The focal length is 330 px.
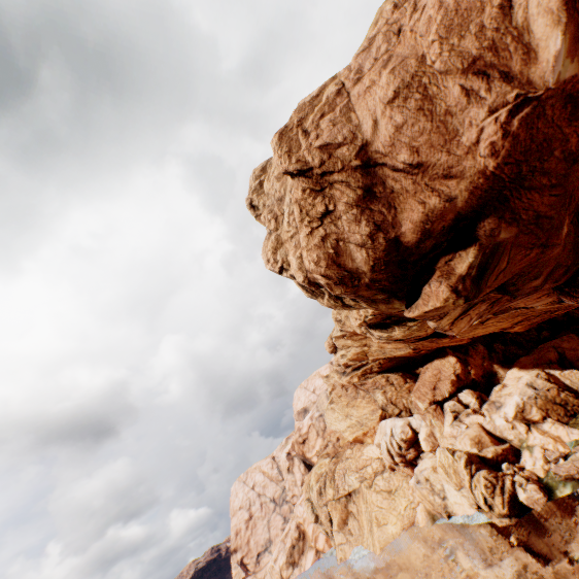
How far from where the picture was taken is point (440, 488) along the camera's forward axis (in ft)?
148

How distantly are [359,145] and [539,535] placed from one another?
1434 inches

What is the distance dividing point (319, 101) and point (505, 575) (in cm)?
3930

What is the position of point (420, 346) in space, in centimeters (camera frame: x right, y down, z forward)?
(1984, 873, 5035)

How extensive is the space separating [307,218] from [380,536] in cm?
5636

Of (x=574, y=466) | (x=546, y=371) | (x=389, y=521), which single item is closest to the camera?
(x=574, y=466)

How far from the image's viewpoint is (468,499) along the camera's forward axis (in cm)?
3686

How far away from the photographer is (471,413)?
148 feet

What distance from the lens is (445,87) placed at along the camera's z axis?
14952 millimetres

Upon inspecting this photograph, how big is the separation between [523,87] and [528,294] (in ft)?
42.0

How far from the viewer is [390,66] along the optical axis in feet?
54.2

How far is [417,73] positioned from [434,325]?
48.1 ft

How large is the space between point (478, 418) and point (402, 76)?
1709 inches

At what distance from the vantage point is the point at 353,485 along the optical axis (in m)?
63.9

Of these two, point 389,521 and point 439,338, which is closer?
point 439,338

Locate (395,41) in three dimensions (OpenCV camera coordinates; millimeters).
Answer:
(5436, -12723, 17910)

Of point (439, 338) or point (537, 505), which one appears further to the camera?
point (439, 338)

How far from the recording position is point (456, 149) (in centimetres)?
1519

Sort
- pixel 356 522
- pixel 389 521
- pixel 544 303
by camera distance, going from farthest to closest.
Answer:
1. pixel 356 522
2. pixel 389 521
3. pixel 544 303

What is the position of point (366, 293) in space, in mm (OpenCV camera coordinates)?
(4869, 273, 21134)

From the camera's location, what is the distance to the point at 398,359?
196 ft

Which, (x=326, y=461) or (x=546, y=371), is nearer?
(x=546, y=371)

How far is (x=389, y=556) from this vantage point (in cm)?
4618
